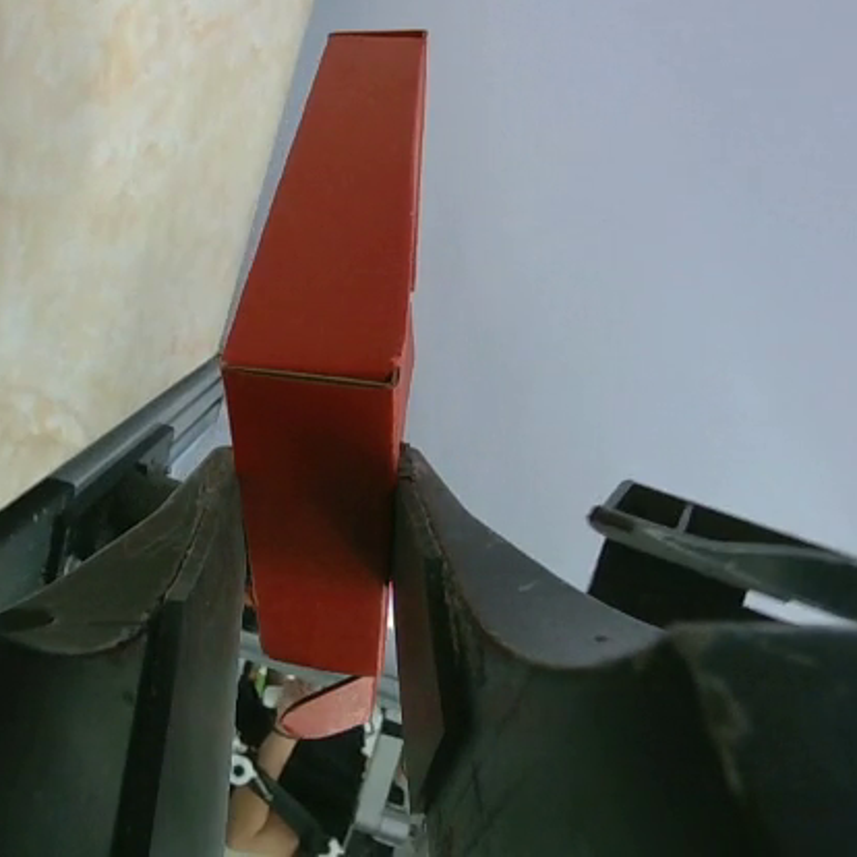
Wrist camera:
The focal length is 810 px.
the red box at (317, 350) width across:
2.6cm
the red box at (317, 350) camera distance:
11.2cm
